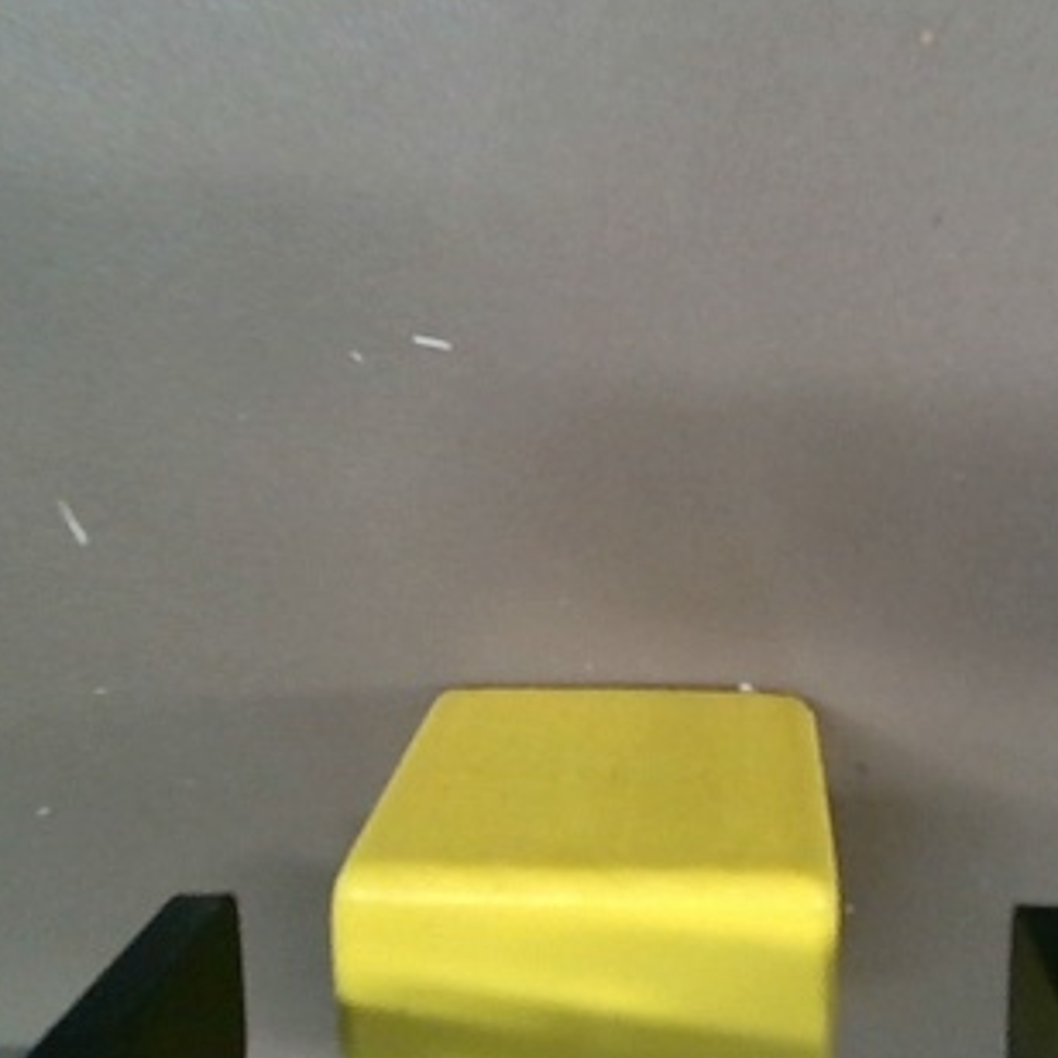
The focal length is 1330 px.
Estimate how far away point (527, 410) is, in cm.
16.8
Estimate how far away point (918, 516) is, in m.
0.169
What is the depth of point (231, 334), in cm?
16.7
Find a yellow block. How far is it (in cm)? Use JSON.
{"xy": [585, 887], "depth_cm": 13.1}
